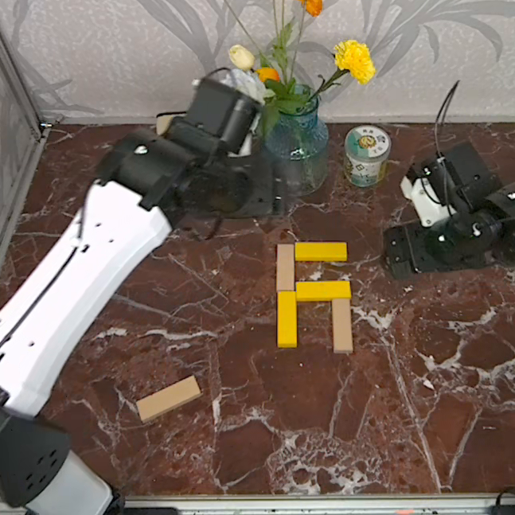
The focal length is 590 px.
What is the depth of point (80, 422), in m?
0.853
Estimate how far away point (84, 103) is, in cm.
124.3
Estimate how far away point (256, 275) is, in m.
1.007
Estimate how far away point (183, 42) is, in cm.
112.8
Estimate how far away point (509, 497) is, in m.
0.768
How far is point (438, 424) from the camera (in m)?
0.851
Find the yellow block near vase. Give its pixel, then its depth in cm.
(302, 252), 103.2 cm
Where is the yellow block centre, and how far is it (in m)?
(308, 290), 0.977 m
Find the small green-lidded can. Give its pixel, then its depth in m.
(367, 146), 1.079 m
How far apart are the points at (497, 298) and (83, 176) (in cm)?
79.7
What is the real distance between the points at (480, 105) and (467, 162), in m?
0.654
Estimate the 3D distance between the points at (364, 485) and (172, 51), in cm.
81.5
